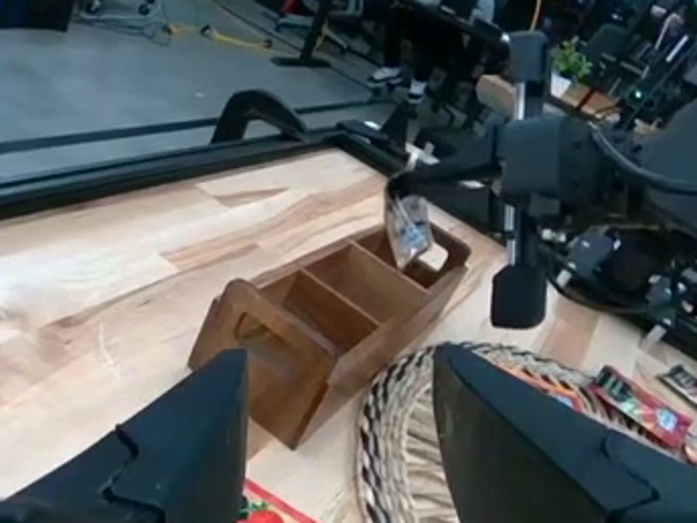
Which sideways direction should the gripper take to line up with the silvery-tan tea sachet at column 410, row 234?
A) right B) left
A

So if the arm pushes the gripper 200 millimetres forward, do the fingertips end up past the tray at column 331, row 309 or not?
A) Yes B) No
B

